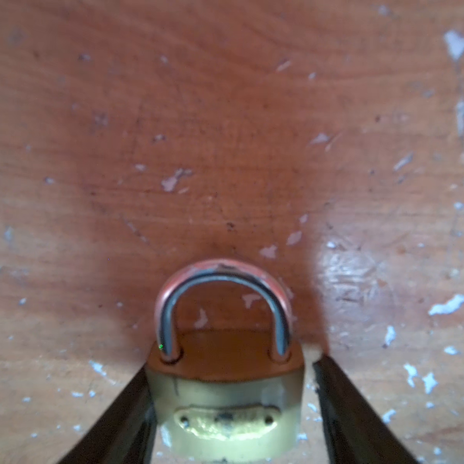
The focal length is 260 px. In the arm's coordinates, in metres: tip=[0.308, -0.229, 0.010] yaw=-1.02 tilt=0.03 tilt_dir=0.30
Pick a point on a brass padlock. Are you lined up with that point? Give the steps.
Brass padlock: at (226, 405)
Going straight down, the gripper lands at: (235, 373)
Offset right in the image ≈ -0.002 m
Offset up in the image ≈ 0.012 m (measured parallel to the ground, though from here the point appears below the landing spot)
Image right, in the arm's axes = (cos(yaw), sin(yaw)) = (cos(-1.02), sin(-1.02)) = (0.523, -0.852)
Image up, in the arm's axes = (-sin(yaw), cos(yaw)) = (0.852, 0.523)
Move = offset right × image right + offset up × image up = -0.002 × (0.523, -0.852) + 0.012 × (0.852, 0.523) = (0.009, 0.008) m
Goal = tip + move = (0.308, -0.229) + (0.009, 0.008) = (0.317, -0.221) m
Length of the move = √(0.009² + 0.008²) = 0.012 m
Lined up (within 0.02 m)? 0.012 < 0.02, so yes
